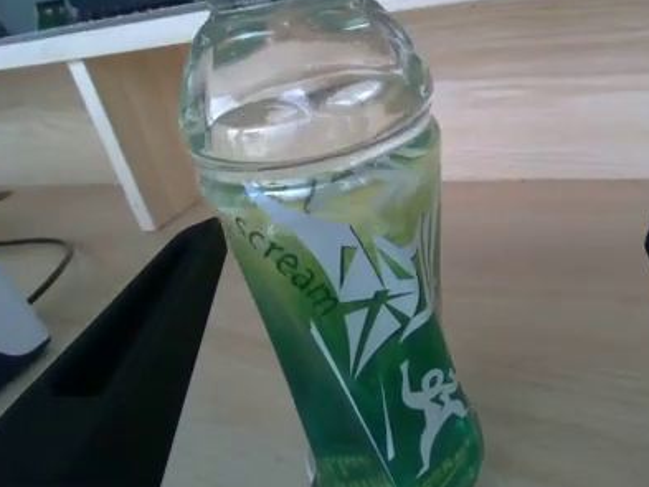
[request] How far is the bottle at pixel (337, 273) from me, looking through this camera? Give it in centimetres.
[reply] The distance between the camera and the bottle at pixel (337, 273) comes out to 13.8 cm.
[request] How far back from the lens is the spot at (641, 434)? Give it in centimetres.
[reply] From the viewpoint of this photo, the spot at (641, 434) is 21.3 cm away.
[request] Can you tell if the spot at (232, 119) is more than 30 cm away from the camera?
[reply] no
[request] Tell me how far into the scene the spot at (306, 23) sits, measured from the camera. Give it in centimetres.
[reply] The depth at the spot at (306, 23) is 12.6 cm.
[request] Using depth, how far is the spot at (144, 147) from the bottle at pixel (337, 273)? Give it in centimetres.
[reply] The distance from the spot at (144, 147) to the bottle at pixel (337, 273) is 42.6 cm.
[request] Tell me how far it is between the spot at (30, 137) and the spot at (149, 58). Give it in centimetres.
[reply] The 3D distance between the spot at (30, 137) and the spot at (149, 58) comes to 27.7 cm.
